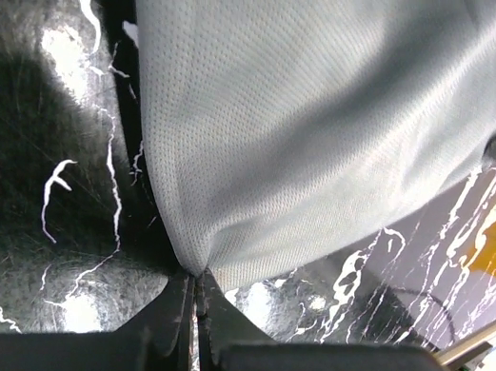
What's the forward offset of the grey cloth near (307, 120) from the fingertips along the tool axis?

1.8 inches

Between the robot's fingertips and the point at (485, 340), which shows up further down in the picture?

the point at (485, 340)

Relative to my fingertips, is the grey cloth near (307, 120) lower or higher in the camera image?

higher

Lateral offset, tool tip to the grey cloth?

right: 1.7 inches

